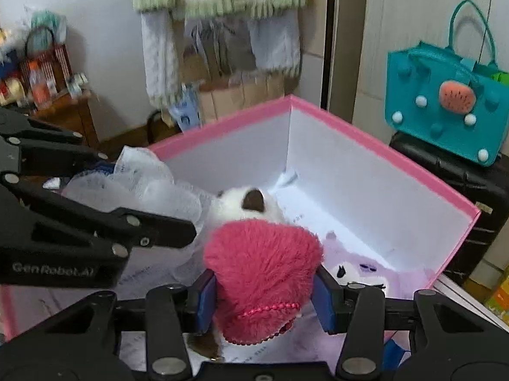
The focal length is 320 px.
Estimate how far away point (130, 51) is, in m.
1.326
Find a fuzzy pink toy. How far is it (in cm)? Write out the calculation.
Pixel: (265, 264)
Edge pixels: (257, 219), (276, 335)
Span in the image = √((276 - 257)² + (335 - 219)²) = 118 px
True span ≈ 5.2 cm
Distance = focal length · true span / span in the image = 320 · 5.2 / 118 = 14.1 cm
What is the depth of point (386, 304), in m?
0.089
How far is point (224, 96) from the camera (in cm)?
107.2
